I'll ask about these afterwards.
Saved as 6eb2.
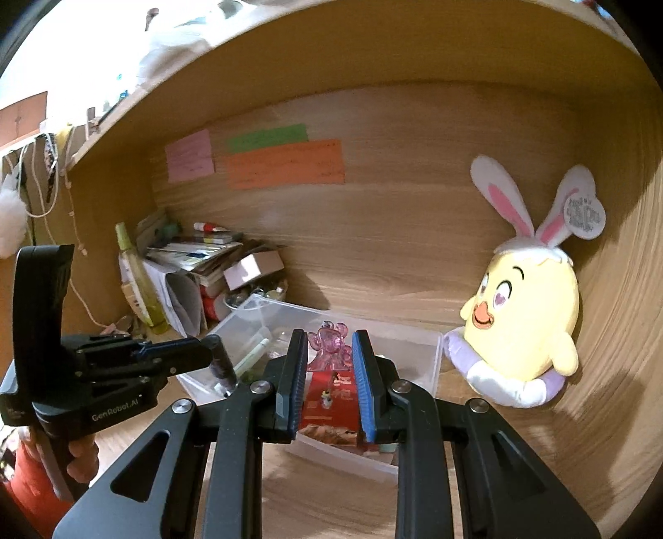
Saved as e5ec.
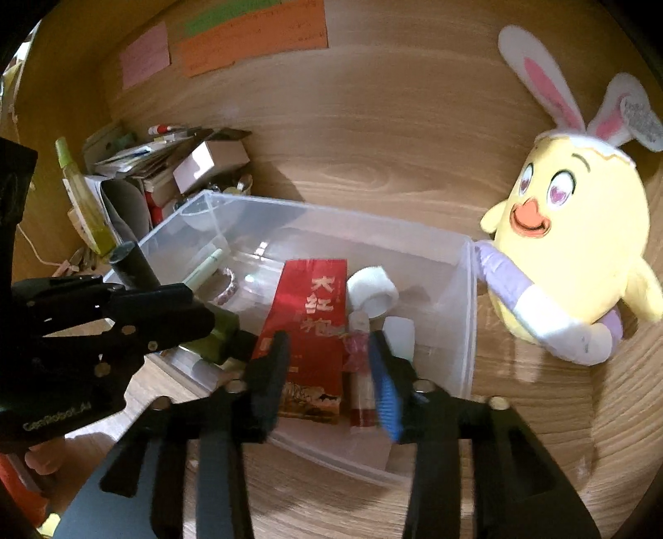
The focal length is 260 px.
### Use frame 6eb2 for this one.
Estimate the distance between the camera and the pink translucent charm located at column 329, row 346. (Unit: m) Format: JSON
{"value_m": 0.124}

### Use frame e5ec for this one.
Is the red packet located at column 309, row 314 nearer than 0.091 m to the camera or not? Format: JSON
{"value": false}

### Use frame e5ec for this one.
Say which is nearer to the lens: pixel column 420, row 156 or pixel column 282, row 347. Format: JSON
{"value": "pixel column 282, row 347"}

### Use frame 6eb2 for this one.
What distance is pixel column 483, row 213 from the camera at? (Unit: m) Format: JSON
{"value_m": 0.278}

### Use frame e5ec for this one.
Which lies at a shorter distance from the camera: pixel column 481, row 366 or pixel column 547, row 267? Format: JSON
{"value": "pixel column 547, row 267"}

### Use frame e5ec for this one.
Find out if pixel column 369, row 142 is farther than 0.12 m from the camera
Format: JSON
{"value": true}

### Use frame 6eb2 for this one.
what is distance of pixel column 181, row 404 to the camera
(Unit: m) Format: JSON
{"value_m": 0.064}

